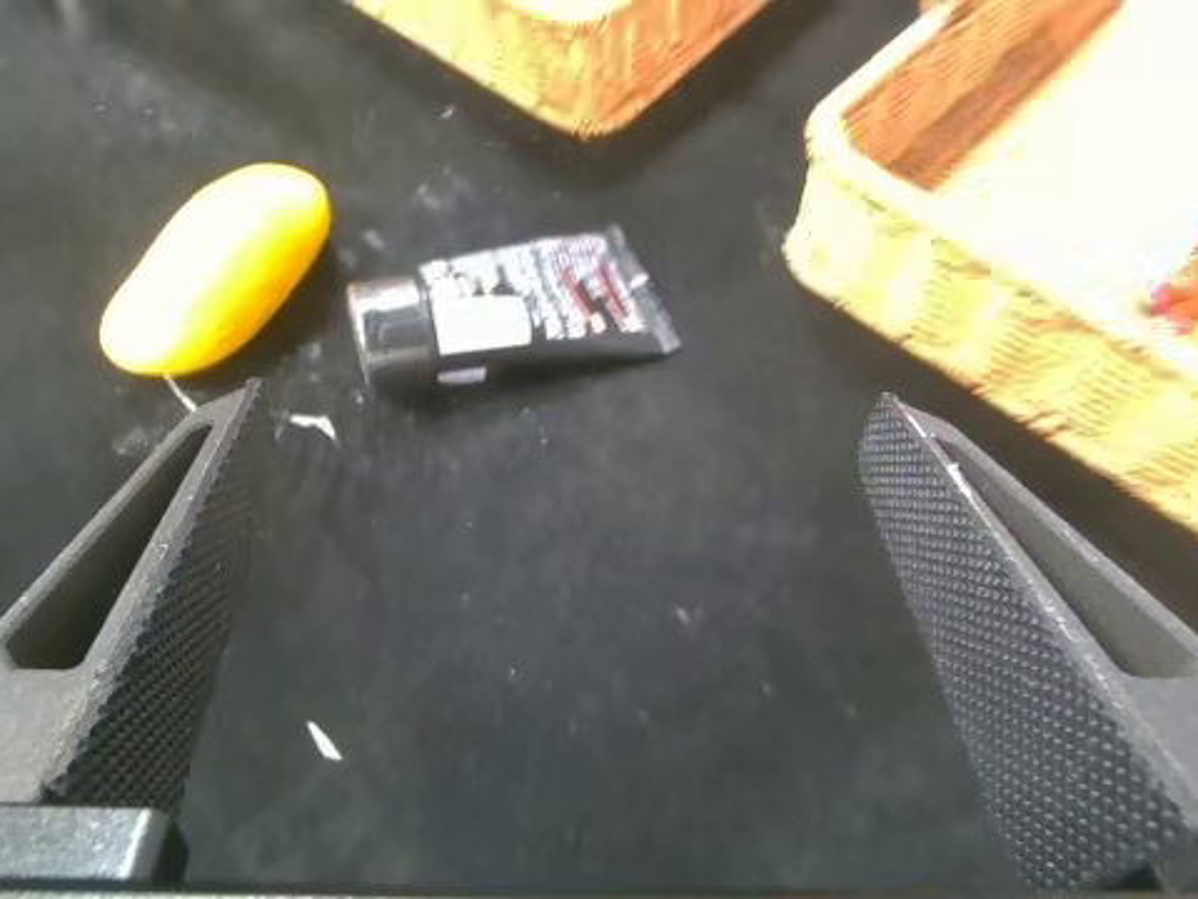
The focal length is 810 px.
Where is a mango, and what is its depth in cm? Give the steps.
Pixel: (213, 263)
Edge pixels: (137, 374), (301, 169)
Span in pixels = sqrt((301 - 137)**2 + (374 - 169)**2) = 263 px
True span ~ 12.0 cm
Depth = focal length * true span / span in pixels = 810 * 12.0 / 263 = 37.0 cm
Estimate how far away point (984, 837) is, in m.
0.24
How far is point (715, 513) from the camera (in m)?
0.31
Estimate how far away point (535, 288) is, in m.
0.34
